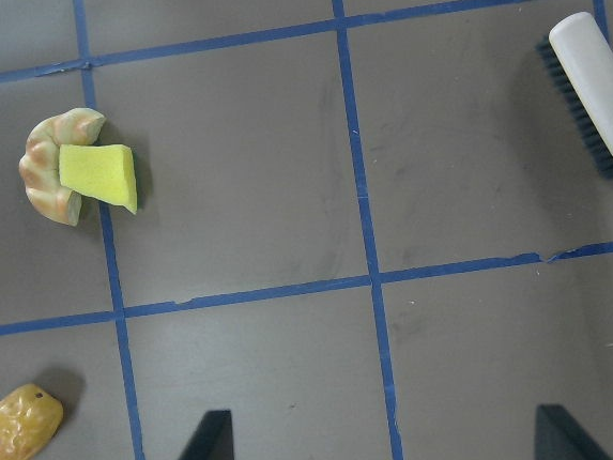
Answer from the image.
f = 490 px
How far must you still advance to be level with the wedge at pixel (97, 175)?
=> About 0.294 meters
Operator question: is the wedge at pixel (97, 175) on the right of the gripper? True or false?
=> False
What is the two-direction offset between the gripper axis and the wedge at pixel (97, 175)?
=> Left 0.235 meters; up 0.088 meters
